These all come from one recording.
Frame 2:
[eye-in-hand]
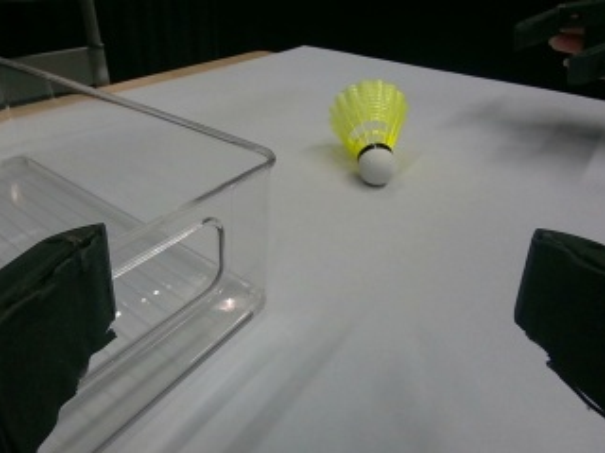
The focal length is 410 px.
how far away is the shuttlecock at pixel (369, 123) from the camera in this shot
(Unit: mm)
314 mm
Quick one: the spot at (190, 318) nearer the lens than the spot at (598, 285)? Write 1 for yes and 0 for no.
0
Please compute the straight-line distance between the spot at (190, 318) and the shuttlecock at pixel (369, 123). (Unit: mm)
213 mm
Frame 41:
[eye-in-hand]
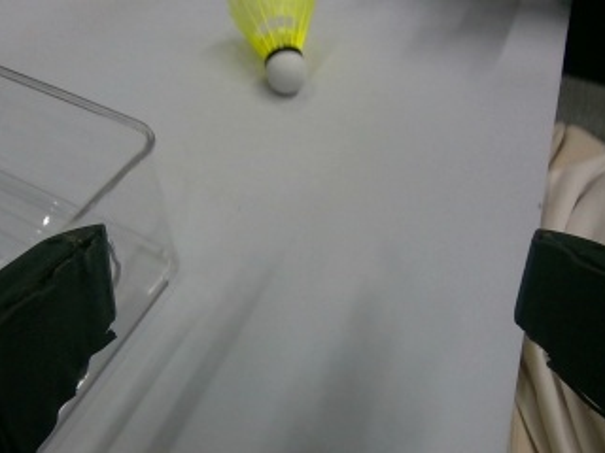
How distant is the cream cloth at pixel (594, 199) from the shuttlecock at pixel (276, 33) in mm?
231 mm
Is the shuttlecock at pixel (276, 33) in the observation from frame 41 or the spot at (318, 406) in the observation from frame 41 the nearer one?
the spot at (318, 406) in the observation from frame 41
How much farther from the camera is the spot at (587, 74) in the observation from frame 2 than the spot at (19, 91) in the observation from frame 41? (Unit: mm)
72 mm
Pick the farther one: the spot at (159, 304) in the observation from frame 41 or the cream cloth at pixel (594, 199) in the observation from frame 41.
the cream cloth at pixel (594, 199) in the observation from frame 41
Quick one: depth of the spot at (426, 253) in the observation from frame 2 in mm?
242 mm
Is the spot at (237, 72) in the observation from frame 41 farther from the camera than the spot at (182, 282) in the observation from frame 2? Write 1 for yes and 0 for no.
1
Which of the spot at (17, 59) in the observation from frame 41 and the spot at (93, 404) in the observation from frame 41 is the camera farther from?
the spot at (17, 59) in the observation from frame 41
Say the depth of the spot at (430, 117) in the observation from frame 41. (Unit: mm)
276 mm
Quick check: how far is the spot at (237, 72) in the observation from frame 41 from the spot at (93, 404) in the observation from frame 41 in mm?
225 mm
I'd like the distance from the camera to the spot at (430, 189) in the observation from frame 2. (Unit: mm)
307 mm
